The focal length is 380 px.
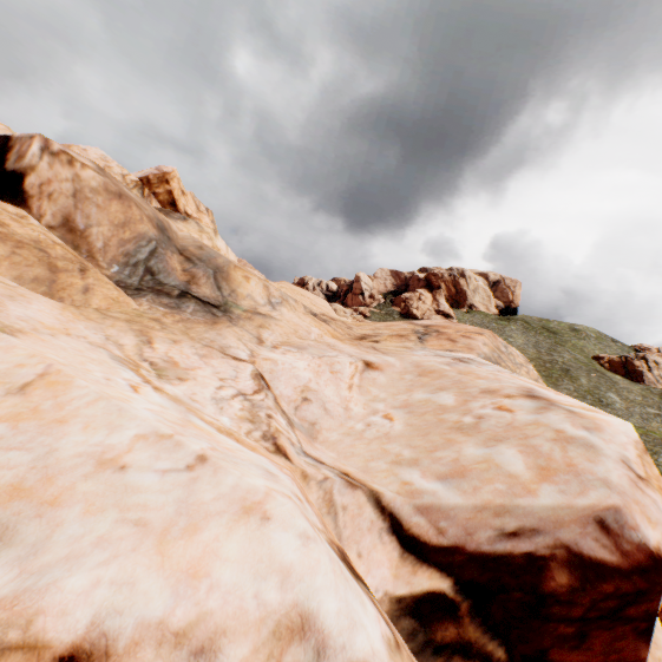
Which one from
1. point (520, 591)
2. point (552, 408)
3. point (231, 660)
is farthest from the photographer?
point (552, 408)

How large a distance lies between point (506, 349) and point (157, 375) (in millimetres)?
13505

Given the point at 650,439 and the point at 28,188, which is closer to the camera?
the point at 28,188

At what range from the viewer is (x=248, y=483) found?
10.8 feet

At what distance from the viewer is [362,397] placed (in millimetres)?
9529

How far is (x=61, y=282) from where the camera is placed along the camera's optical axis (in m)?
8.52

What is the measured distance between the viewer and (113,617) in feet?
7.58

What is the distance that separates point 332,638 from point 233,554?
0.98m

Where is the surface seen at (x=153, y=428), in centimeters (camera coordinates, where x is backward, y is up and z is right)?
(-372, -96, -173)

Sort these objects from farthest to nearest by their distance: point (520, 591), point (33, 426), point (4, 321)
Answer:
1. point (4, 321)
2. point (520, 591)
3. point (33, 426)

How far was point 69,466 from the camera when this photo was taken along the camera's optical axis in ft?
10.7

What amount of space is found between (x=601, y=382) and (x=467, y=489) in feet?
227

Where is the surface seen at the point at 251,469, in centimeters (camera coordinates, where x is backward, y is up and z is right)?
(-387, -142, -81)

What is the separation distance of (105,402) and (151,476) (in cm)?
118

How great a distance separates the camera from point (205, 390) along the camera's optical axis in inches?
270

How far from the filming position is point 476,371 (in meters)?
10.9

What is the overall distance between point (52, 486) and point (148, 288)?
835cm

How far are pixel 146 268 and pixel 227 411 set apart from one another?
6.78 m

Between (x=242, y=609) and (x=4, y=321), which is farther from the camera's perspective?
(x=4, y=321)

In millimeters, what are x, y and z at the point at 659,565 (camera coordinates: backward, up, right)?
(-5027, -3186, 4444)

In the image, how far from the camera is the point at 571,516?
543 centimetres

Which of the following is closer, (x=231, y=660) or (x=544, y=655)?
(x=231, y=660)

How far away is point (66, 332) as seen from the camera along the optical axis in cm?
651
